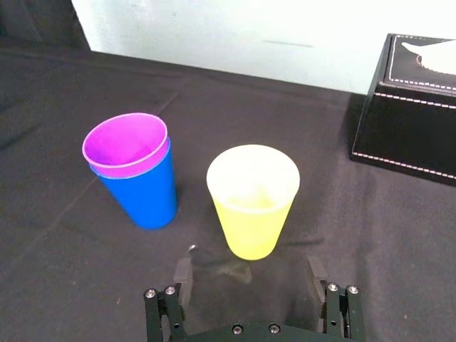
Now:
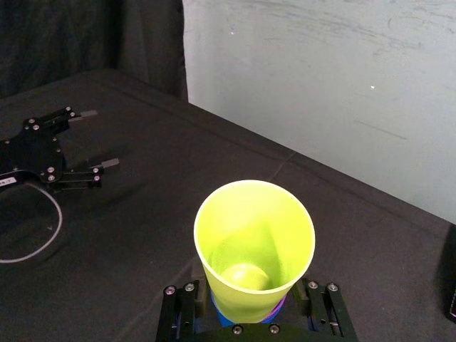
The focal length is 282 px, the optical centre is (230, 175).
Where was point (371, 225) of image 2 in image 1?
[279, 109]
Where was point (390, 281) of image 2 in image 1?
[299, 147]
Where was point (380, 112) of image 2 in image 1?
[283, 25]
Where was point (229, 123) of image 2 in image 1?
[130, 58]
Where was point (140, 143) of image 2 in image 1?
[30, 93]
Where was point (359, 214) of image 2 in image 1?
[267, 103]
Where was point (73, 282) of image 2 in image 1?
out of view
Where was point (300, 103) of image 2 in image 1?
[209, 38]
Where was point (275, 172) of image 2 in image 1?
[181, 88]
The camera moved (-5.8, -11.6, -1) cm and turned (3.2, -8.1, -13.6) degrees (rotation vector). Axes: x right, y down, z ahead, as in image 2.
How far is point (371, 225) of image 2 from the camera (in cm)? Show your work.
Match in image 1: (279, 109)
Lens distortion: small
Corrected for the turn = (279, 109) rotated by (-3.2, 8.1, 13.6) degrees = (333, 142)
Disparity in y = 142 - 225 = -83 px
Pixels from centre = 142 - 175 = -33 px
Depth = (focal length × move down - pixels from centre × move ahead) / disparity = (282 × (-11.6) - (-33) × (-1)) / (-83) = (-3271.2 - 33) / (-83) = -3304.2 / (-83) = 39.8 cm
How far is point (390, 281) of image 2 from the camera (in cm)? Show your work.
Match in image 1: (299, 147)
Lens distortion: small
Corrected for the turn = (299, 147) rotated by (-3.2, 8.1, 13.6) degrees = (346, 184)
Disparity in y = 184 - 281 = -97 px
Pixels from centre = 184 - 175 = 9 px
Depth = (focal length × move down - pixels from centre × move ahead) / disparity = (282 × (-11.6) - 9 × (-1)) / (-97) = (-3271.2 - (-9)) / (-97) = -3262.2 / (-97) = 33.6 cm
